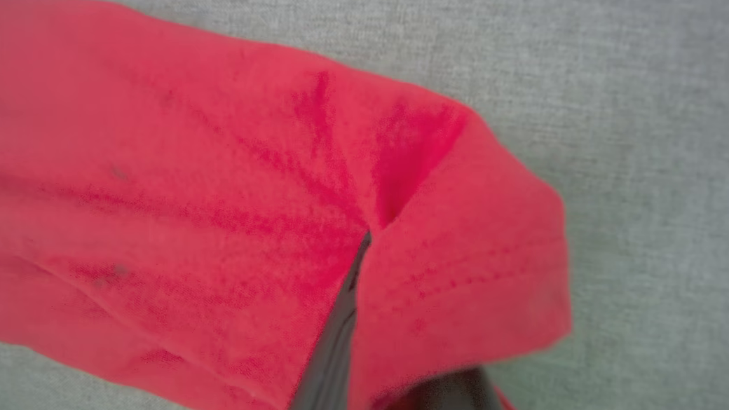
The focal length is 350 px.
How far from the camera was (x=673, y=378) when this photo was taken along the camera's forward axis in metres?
0.089

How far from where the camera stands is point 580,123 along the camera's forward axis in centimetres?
9.7

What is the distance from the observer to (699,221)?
89 mm

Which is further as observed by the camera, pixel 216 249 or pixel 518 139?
pixel 216 249

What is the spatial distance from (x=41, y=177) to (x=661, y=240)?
0.223 m

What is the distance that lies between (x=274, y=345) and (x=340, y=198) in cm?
5.6

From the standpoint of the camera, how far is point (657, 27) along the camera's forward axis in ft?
0.309

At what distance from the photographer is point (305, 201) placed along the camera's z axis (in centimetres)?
11.5

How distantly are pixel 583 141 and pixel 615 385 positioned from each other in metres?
0.074

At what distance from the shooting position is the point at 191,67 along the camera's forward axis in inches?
4.89

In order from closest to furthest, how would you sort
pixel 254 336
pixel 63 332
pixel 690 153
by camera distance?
pixel 690 153 → pixel 254 336 → pixel 63 332

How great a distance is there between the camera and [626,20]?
96mm

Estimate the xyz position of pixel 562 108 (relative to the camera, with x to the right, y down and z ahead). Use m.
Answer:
(0.059, -0.029, 0.098)

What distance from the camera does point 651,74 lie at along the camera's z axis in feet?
0.308

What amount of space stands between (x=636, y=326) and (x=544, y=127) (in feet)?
0.213

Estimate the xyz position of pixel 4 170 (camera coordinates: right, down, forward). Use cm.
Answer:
(-15.0, -1.4, 14.7)

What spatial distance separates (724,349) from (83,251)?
219mm

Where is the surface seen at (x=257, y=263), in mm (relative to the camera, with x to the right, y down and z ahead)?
(-37, 20, 120)

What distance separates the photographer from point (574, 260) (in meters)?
0.096

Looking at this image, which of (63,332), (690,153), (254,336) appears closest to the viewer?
(690,153)

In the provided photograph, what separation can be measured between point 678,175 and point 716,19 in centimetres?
4.9

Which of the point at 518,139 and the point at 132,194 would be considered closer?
the point at 518,139

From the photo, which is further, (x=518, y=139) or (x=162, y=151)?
(x=162, y=151)
